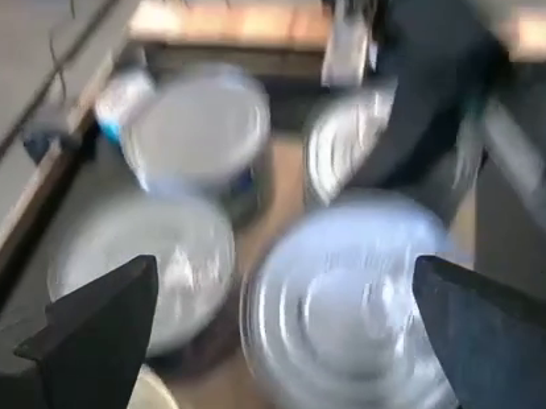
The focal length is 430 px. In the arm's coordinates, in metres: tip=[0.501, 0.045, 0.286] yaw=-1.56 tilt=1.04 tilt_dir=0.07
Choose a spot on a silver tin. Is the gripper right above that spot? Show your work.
Silver tin: at (173, 228)
Going straight down, the gripper lands at: (294, 352)
Offset right in the picture ~ -0.053 m
Offset up in the picture ~ 0.065 m
Picture right, in the arm's axes = (cos(yaw), sin(yaw)) = (cos(-1.56), sin(-1.56)) = (0.011, -1.000)
Picture up, in the arm's axes = (-sin(yaw), cos(yaw)) = (1.000, 0.011)
Move = offset right * picture right + offset up * picture up = -0.053 * (0.011, -1.000) + 0.065 * (1.000, 0.011) = (0.064, 0.054) m
Target = tip + move = (0.501, 0.045) + (0.064, 0.054) = (0.565, 0.099) m
Length of the move = sqrt(0.064**2 + 0.054**2) = 0.084 m
Lined up (within 0.02 m)? 0.084 >= 0.02, so no
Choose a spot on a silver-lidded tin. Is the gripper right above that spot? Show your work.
Silver-lidded tin: at (197, 136)
Going straight down, the gripper lands at: (294, 352)
Offset right in the picture ~ -0.046 m
Offset up in the picture ~ 0.124 m
Picture right, in the arm's axes = (cos(yaw), sin(yaw)) = (cos(-1.56), sin(-1.56)) = (0.011, -1.000)
Picture up, in the arm's axes = (-sin(yaw), cos(yaw)) = (1.000, 0.011)
Move = offset right * picture right + offset up * picture up = -0.046 * (0.011, -1.000) + 0.124 * (1.000, 0.011) = (0.123, 0.047) m
Target = tip + move = (0.501, 0.045) + (0.123, 0.047) = (0.624, 0.092) m
Length of the move = sqrt(0.123**2 + 0.047**2) = 0.132 m
Lined up (within 0.02 m)? 0.132 >= 0.02, so no
